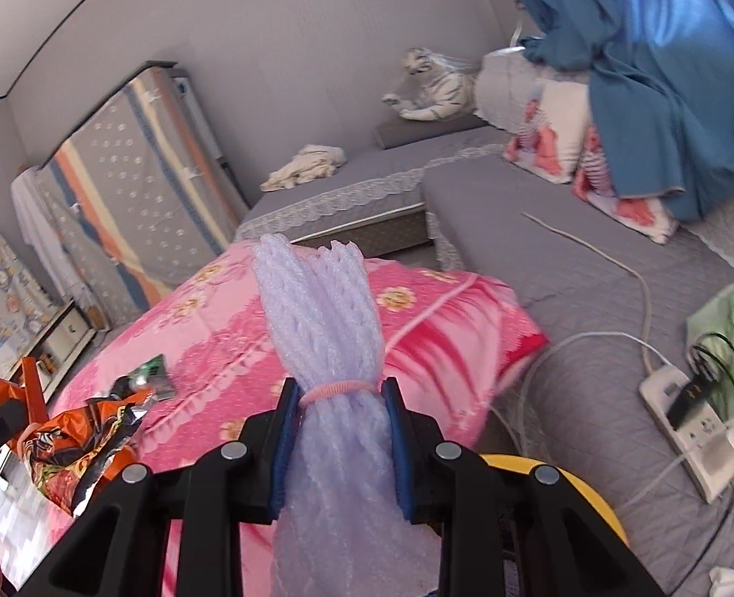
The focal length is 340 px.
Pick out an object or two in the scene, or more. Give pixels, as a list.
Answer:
- white power strip (689,432)

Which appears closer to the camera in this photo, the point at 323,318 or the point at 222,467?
the point at 222,467

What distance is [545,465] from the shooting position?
0.222 ft

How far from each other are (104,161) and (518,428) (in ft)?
8.708

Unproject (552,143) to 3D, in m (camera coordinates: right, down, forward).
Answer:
(0.619, -0.505, 0.895)

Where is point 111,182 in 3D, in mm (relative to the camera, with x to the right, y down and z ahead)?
(-1786, -839, 1742)

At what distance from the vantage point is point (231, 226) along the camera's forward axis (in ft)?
6.589

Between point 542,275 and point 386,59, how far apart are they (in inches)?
80.53

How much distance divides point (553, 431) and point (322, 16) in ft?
8.298

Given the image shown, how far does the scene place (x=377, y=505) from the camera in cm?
7.5

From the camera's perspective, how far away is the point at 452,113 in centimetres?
185.2

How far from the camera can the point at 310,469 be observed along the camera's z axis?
0.084 m

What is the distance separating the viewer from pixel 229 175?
2223 mm

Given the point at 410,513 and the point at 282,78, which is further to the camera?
the point at 282,78

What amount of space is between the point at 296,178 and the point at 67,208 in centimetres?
196.2

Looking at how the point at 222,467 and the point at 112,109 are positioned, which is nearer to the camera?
the point at 222,467

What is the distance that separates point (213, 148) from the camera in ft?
6.734

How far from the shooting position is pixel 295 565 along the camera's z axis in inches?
2.49
